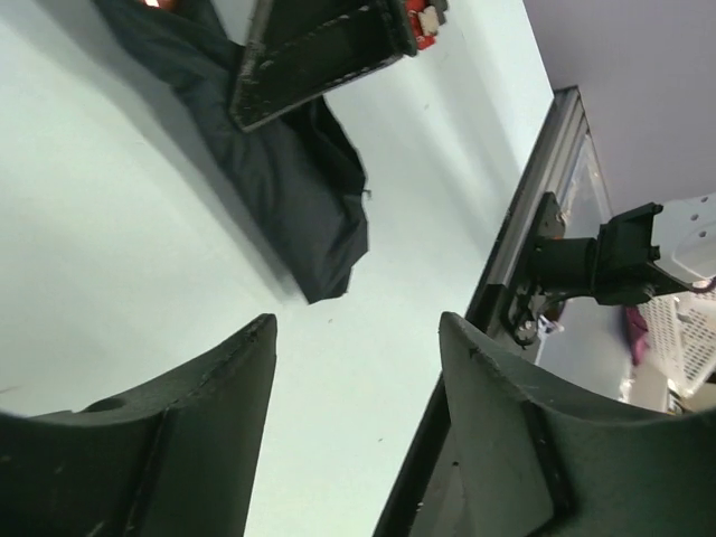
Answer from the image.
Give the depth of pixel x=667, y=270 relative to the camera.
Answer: About 39.5 cm.
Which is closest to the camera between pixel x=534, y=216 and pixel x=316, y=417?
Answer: Pixel x=316, y=417.
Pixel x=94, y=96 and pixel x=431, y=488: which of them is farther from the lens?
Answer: Pixel x=431, y=488.
